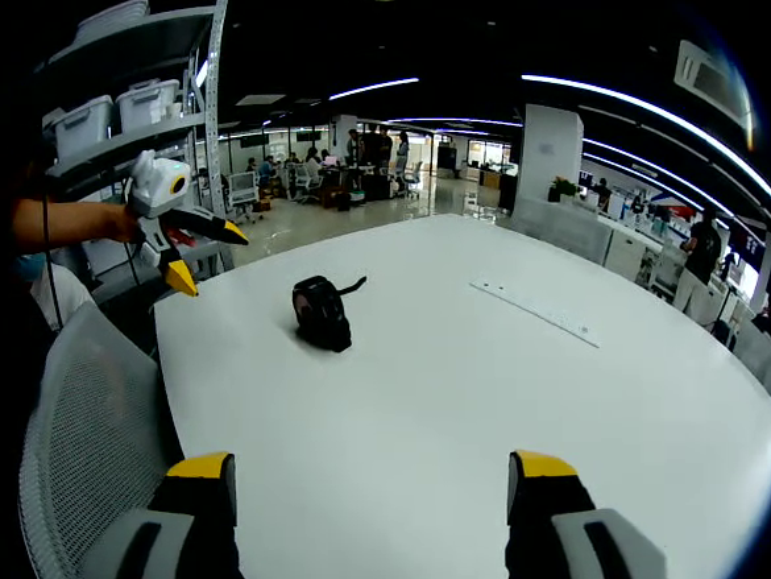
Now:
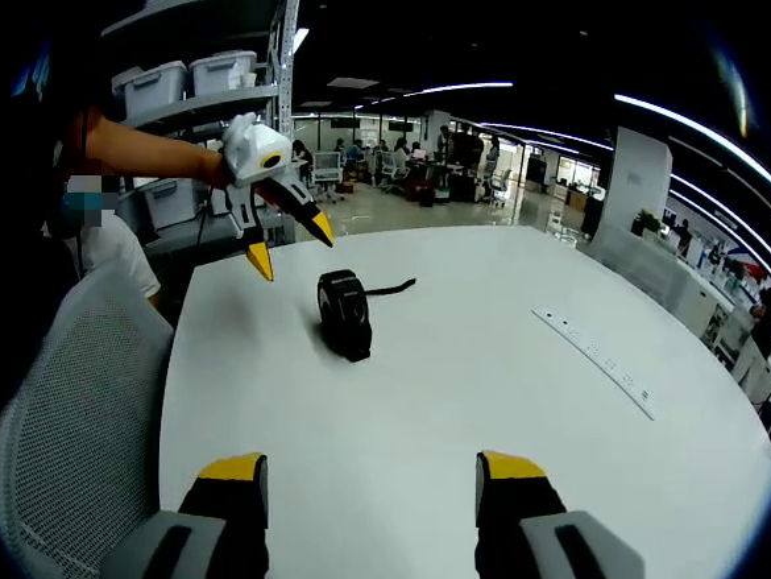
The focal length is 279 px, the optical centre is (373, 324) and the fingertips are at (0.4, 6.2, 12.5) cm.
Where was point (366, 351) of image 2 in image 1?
[348, 341]
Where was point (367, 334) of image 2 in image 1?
[346, 327]
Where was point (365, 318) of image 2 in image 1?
[342, 314]
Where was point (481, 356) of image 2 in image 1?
[441, 328]
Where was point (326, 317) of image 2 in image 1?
[304, 320]
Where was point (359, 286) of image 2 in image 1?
[332, 287]
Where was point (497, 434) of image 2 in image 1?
[473, 400]
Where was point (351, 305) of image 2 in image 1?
[331, 303]
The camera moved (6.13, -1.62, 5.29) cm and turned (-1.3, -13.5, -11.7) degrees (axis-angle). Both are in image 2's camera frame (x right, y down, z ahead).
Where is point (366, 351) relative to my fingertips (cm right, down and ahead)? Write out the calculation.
In image 1: (348, 341)
Lens distortion: small
Corrected for the turn = (348, 341) rotated by (1.3, 13.5, 11.7) degrees = (411, 336)
Parallax in x = 411 - 366 = 45 px
Pixels from centre = 411 - 373 = 38 px
Depth = (focal length * move right - pixels from centre * move ahead) / parallax = (279 * 6.13 - 38 * 5.29) / 45 = (1710.27 - 201.02) / 45 = 1509.25 / 45 = 33.5 cm
Right of the camera = (x - centre x) * depth / focal length = (366 - 373) * 33.5 / 279 = -0.8 cm
Down from the camera = (y - centre y) * depth / focal length = (351 - 324) * 33.5 / 279 = 3.2 cm
Offset = (right, down, depth) - fingertips = (-0.8, 3.2, 33.5) - (0.4, 6.2, 12.5) = (-1.2, -3.0, 21.0) cm
Would closing now pinch that exact spot? no
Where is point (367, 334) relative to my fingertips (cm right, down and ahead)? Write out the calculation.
In image 1: (346, 327)
Lens distortion: small
Corrected for the turn = (346, 327) rotated by (1.3, 13.5, 11.7) degrees = (412, 322)
Parallax in x = 412 - 367 = 45 px
Pixels from centre = 412 - 373 = 39 px
Depth = (focal length * move right - pixels from centre * move ahead) / parallax = (279 * 6.13 - 39 * 5.29) / 45 = (1710.27 - 206.31) / 45 = 1503.96 / 45 = 33.4 cm
Right of the camera = (x - centre x) * depth / focal length = (367 - 373) * 33.4 / 279 = -0.7 cm
Down from the camera = (y - centre y) * depth / focal length = (334 - 324) * 33.4 / 279 = 1.2 cm
Offset = (right, down, depth) - fingertips = (-0.7, 1.2, 33.4) - (0.4, 6.2, 12.5) = (-1.1, -5.0, 20.9) cm
Would closing now pinch that exact spot? no
